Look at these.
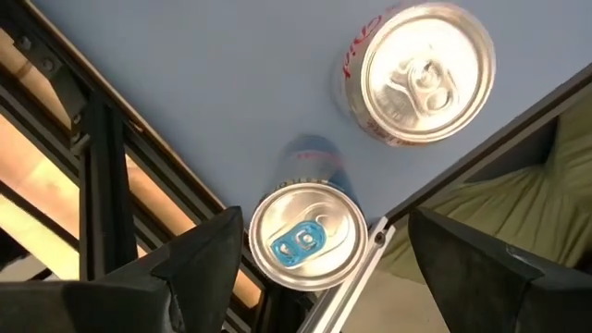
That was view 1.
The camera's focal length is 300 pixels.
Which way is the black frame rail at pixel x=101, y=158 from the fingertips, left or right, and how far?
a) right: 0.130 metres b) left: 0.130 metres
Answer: b
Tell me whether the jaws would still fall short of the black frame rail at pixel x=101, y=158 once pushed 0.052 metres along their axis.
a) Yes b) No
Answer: a
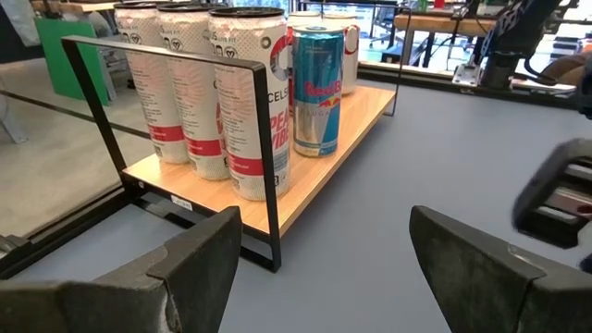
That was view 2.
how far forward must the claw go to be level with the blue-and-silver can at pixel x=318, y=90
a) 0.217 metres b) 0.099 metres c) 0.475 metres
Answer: a
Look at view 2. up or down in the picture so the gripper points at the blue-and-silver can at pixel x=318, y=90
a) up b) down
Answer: a
